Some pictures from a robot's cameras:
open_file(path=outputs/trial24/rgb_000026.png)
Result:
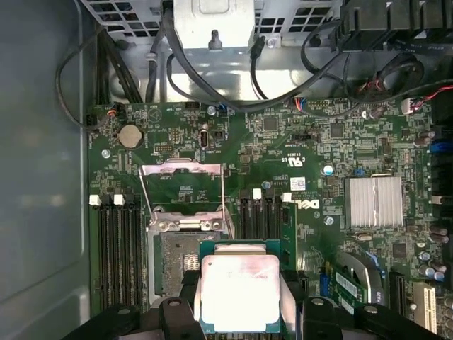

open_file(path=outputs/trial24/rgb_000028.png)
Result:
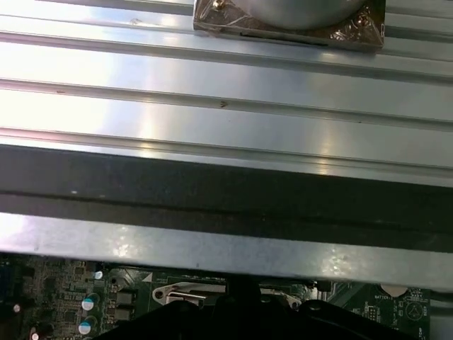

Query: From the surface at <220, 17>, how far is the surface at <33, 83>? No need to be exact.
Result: Approximately 16 centimeters.
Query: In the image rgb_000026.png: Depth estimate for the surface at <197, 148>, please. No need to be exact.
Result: About 25 centimeters.
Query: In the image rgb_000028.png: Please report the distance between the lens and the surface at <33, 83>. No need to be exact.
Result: The surface at <33, 83> sits about 23 centimeters away.
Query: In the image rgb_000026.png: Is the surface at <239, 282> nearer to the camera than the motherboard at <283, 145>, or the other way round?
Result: Looks like the surface at <239, 282>.
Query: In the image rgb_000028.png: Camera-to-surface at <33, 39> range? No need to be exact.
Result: It's about 23 centimeters away.
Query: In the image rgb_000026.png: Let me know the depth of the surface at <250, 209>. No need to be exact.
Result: Depth: 24 centimeters.
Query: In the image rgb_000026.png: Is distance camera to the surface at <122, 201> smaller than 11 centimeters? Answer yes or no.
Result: no
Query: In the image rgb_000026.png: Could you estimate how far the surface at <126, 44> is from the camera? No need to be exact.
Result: I'd estimate 26 centimeters.
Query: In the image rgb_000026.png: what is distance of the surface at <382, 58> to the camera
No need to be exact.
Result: That's 23 centimeters.
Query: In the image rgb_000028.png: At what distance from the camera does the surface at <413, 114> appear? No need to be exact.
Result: Its depth is about 24 centimeters.
